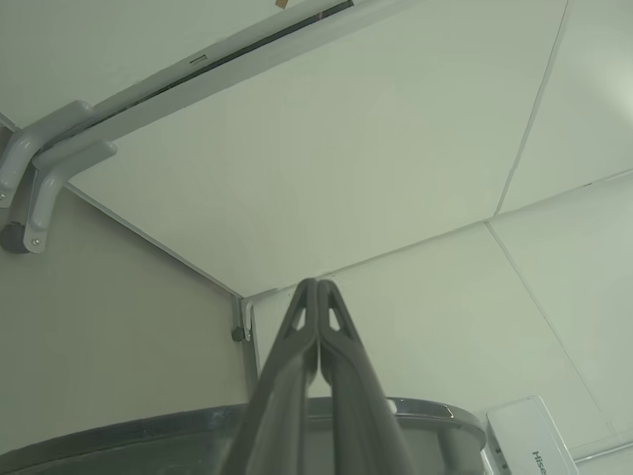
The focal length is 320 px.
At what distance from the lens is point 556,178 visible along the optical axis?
1.14 metres

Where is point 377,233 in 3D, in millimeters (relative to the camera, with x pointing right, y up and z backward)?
(226, 11, -1182)

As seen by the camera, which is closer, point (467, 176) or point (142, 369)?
point (142, 369)

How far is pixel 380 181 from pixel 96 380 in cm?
86.4

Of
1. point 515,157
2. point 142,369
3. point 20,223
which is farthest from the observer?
point 515,157

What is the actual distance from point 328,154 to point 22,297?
0.71m

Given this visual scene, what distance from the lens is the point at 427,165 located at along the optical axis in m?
0.96

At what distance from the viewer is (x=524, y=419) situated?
48.5cm

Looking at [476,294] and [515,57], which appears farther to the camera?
[476,294]

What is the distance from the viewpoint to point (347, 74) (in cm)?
70.1

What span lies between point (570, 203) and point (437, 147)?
70.5 cm

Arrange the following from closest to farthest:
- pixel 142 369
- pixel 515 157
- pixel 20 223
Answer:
pixel 20 223 < pixel 142 369 < pixel 515 157

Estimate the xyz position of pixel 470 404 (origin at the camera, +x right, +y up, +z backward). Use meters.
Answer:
(0.483, -0.520, -0.971)

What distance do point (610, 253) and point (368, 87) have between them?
1038 mm

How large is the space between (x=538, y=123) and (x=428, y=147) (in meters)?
0.32

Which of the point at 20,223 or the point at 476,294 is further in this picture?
the point at 476,294

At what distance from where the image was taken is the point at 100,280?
0.72 metres

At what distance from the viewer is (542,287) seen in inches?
42.91

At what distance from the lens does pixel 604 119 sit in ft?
3.10

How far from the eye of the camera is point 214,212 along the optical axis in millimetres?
937

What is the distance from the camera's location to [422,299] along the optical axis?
3.835 feet

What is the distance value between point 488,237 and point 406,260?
12.51 inches

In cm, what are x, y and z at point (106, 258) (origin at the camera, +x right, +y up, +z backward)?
(-50.3, -5.2, -75.6)
